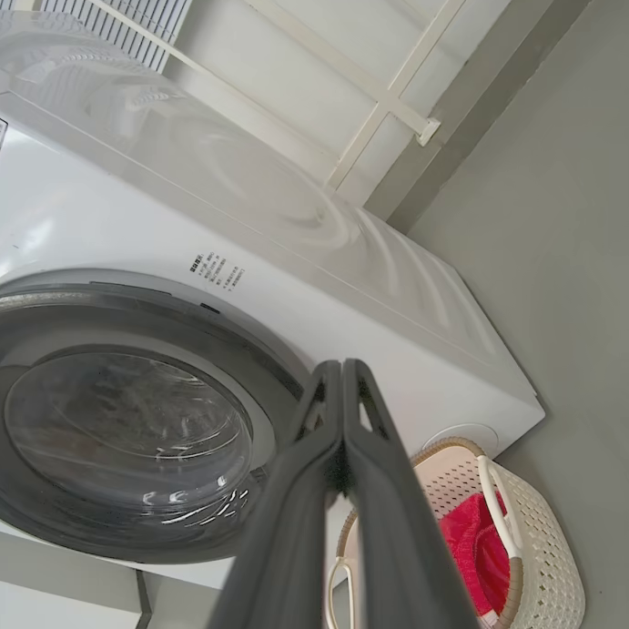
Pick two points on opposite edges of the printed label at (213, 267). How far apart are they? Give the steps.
Real size ≈ 4.8 cm
Edges: (195, 257), (237, 281)
Size in pixels = √((237 − 195)² + (281 − 257)²) = 48 px
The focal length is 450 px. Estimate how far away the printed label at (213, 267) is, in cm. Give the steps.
Depth = focal length × real size / size in pixels = 450 × 4.8 / 48 = 45.0 cm
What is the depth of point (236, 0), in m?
1.19
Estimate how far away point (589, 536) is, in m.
0.51
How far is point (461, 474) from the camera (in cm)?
60.0
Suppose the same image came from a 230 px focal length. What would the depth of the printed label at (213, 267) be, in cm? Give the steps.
Depth = focal length × real size / size in pixels = 230 × 4.8 / 48 = 23.0 cm
